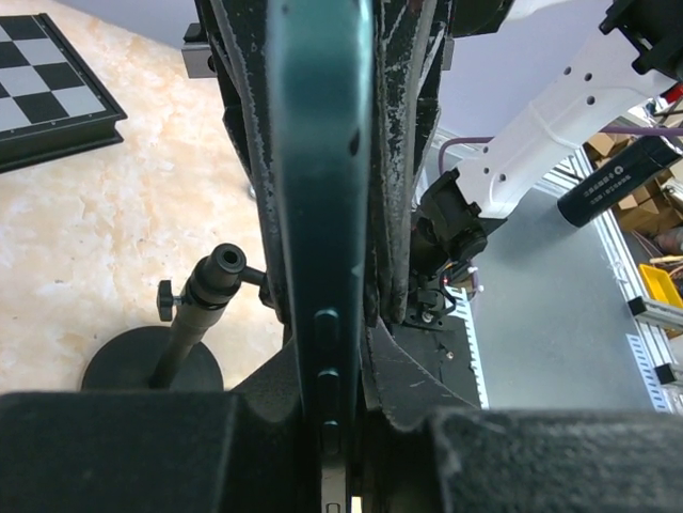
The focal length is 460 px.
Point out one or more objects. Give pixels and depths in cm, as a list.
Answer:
- phone [320, 160]: 5.1 cm

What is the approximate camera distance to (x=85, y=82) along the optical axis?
480mm

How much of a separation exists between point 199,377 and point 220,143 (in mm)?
303

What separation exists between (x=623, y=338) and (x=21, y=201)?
0.859 metres

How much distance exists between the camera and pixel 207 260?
0.246 meters

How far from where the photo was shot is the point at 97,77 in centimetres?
53.8

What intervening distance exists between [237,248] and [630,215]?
3.132 m

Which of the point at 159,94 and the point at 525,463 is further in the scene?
the point at 159,94

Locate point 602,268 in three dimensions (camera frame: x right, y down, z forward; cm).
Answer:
(48.5, 2.3, 85.0)

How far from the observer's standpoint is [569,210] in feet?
2.848

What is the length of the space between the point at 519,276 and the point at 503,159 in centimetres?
30.8

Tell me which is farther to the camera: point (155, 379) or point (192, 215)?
point (192, 215)

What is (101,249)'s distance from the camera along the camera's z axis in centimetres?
43.4

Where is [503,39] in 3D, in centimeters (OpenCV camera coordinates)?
(24.4, -32.8, 69.1)

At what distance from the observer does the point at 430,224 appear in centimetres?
54.1

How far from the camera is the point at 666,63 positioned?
0.341m

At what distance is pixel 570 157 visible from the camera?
1052 millimetres

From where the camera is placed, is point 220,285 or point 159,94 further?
point 159,94
